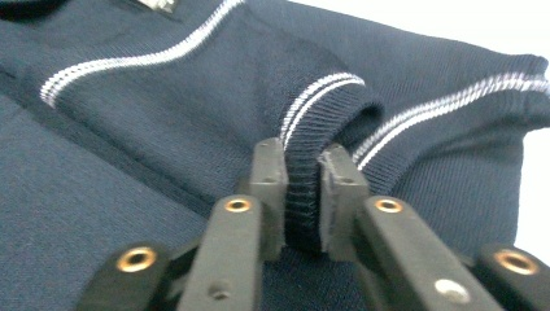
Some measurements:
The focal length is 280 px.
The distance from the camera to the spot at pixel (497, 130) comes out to fourteen centimetres.
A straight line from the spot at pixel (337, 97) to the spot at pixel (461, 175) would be seven centimetres long.
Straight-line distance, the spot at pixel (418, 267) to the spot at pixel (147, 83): sixteen centimetres.
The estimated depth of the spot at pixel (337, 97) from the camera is eleven centimetres.
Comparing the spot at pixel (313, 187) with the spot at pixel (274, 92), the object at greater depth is the spot at pixel (274, 92).
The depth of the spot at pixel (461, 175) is twelve centimetres.
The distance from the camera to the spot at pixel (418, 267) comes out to five centimetres.
